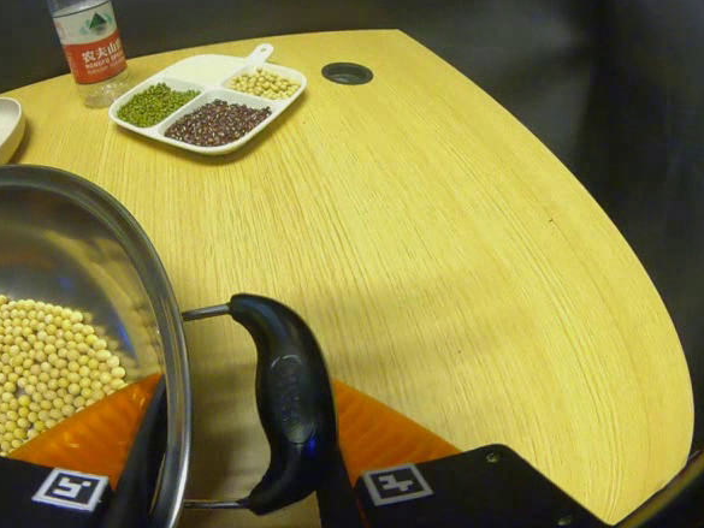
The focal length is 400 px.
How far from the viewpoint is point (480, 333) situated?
8.08 inches

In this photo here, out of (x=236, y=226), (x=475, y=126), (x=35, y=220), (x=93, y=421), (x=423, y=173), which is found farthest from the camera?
(x=475, y=126)

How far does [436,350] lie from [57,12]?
1.407 feet

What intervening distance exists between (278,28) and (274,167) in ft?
0.998

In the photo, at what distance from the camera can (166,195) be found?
0.241 metres

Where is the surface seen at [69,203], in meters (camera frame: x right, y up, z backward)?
(-0.121, 0.028, -0.131)

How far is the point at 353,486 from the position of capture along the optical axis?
3.00 inches

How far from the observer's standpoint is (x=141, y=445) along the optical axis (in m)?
0.079

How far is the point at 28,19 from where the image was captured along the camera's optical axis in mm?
250

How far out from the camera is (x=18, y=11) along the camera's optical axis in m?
0.232

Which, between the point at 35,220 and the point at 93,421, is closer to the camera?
the point at 93,421

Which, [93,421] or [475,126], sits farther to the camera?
[475,126]

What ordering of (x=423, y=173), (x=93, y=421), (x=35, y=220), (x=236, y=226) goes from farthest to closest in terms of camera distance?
(x=423, y=173), (x=236, y=226), (x=35, y=220), (x=93, y=421)

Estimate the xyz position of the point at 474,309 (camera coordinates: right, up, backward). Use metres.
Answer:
(0.072, -0.030, -0.214)

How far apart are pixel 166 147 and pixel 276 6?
29.0 centimetres

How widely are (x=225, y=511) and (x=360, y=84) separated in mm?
392

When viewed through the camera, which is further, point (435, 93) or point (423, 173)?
point (435, 93)

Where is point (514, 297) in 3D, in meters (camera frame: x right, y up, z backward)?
(0.101, -0.025, -0.221)

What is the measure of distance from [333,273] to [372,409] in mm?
114

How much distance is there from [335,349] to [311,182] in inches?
5.22

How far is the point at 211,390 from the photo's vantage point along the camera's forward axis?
169 millimetres

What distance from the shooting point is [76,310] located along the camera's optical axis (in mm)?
157

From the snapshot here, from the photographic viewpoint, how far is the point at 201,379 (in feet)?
0.563
